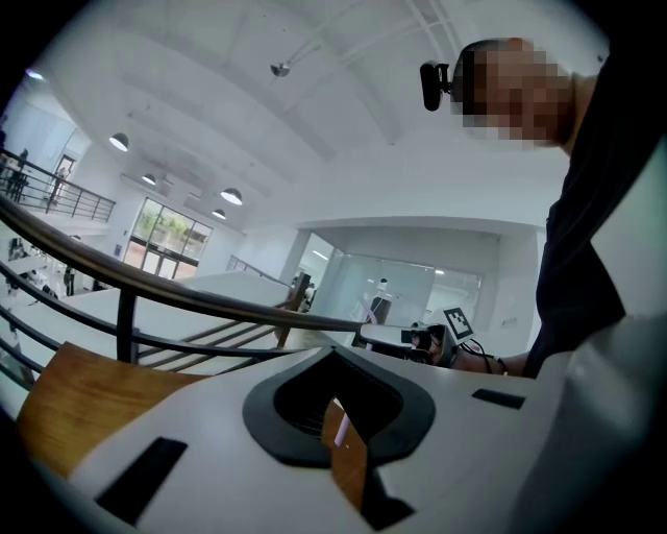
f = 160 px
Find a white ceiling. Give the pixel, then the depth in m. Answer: column 313, row 125, 2.32 metres
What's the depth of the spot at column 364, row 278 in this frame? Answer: 4.10 metres.
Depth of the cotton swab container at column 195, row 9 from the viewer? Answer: The camera can't see the cotton swab container from here.
